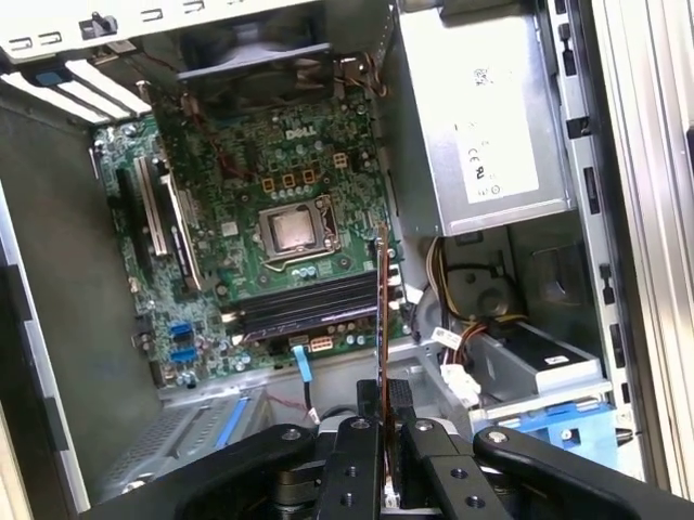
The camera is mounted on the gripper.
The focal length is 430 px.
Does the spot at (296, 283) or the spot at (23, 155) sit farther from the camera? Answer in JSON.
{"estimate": "spot at (296, 283)"}
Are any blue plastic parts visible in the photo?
Yes, there are.
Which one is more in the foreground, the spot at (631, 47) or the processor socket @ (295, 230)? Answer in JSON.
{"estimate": "spot at (631, 47)"}
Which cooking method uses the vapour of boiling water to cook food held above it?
Steaming
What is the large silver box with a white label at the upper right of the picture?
A power supply unit
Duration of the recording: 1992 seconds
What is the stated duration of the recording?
1992 seconds
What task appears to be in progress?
Installing a memory module in a computer
